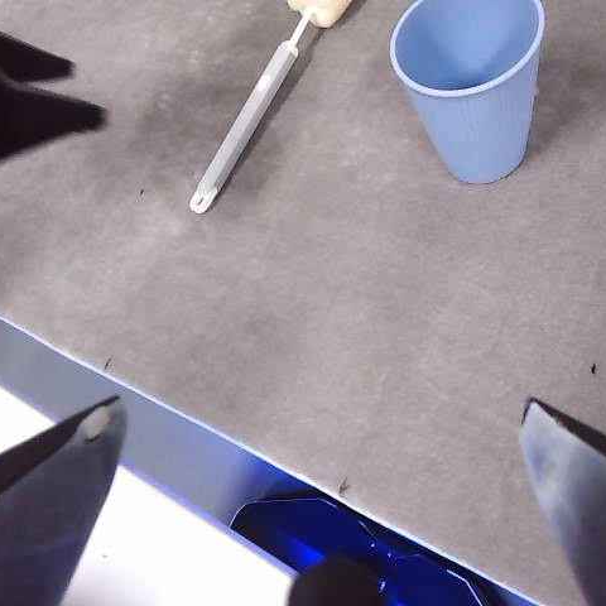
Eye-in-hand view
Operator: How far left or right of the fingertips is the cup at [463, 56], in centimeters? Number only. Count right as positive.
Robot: +8.7
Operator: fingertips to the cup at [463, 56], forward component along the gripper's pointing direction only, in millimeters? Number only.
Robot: 277
